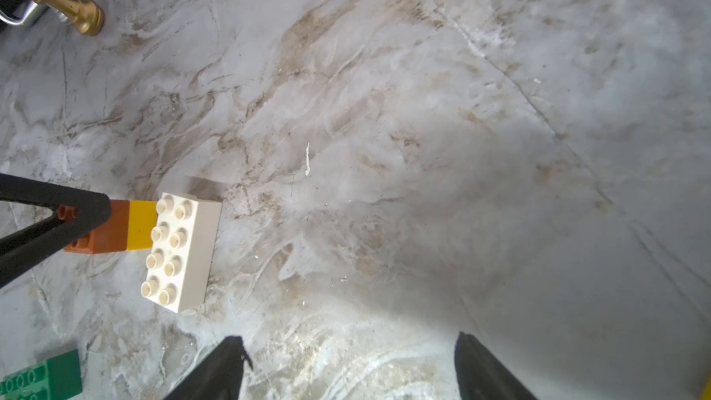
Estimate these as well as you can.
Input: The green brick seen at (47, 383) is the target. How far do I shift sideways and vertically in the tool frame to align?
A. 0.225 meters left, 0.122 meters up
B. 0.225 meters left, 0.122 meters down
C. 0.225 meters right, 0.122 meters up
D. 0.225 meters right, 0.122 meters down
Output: B.
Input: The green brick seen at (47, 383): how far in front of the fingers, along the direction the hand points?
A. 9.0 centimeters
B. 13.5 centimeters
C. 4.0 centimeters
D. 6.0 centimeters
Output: D.
